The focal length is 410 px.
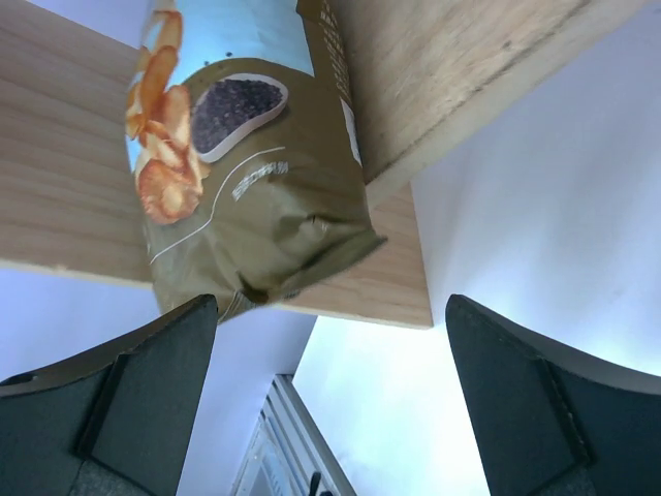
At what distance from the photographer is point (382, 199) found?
17.9 centimetres

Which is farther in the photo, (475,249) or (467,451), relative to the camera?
(475,249)

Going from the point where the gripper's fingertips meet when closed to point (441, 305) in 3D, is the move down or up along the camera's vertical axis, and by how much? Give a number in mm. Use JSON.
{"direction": "down", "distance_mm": 33}

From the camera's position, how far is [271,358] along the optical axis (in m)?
0.637

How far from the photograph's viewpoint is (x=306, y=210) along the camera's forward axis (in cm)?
14.3

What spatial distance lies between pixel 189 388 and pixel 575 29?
0.495 ft

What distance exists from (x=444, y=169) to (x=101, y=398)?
0.414m

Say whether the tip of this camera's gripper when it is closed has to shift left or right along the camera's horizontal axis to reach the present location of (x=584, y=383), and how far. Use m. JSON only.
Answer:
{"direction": "right", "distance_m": 0.045}

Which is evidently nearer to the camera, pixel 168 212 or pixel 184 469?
pixel 168 212

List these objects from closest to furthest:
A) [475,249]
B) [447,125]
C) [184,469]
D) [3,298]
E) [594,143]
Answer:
[447,125]
[594,143]
[475,249]
[3,298]
[184,469]

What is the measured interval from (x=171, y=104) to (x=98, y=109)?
14.3 centimetres

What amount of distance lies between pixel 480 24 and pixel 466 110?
0.096 feet

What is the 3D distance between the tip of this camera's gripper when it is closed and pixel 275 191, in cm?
4.6

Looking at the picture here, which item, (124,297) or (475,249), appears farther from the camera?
(124,297)

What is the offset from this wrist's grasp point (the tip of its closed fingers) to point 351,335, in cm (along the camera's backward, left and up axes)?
(-36.7, -2.3, -8.6)

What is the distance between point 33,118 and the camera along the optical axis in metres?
0.256

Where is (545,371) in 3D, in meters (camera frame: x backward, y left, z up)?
(-0.081, -0.043, -0.024)

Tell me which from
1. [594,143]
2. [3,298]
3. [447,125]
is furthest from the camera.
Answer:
[3,298]

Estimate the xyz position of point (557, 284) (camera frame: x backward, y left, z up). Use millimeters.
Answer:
(-311, -172, -25)

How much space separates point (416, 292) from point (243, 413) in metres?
0.403

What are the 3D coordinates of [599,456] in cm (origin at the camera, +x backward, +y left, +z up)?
(-6.5, -4.3, -3.3)

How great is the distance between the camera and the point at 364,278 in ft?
1.248

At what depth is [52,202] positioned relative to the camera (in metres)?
0.245

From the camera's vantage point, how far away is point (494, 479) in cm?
10.7

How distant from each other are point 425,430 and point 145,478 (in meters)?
0.343

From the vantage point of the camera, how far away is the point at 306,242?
14.8cm

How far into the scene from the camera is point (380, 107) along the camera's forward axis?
17.2 centimetres
